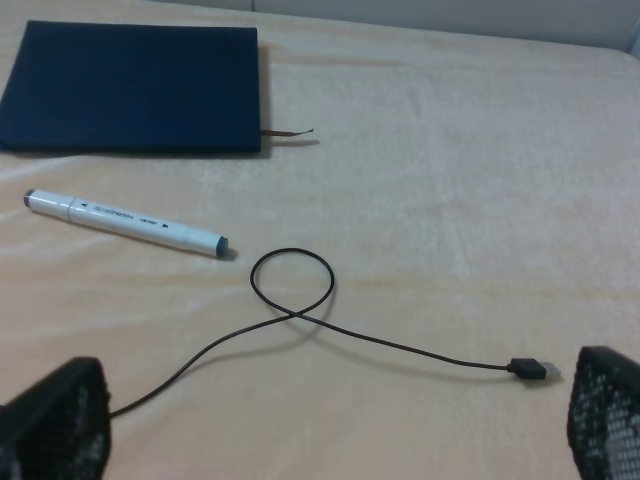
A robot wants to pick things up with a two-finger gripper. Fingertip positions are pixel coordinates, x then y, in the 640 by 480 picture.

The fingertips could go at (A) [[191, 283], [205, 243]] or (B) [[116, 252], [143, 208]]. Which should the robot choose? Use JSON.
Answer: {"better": "B", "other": "finger_hits_object"}

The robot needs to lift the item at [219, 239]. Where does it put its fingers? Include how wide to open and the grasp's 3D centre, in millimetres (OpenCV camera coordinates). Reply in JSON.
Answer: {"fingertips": [[106, 254], [135, 203]], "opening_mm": 50, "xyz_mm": [-145, -9, 443]}

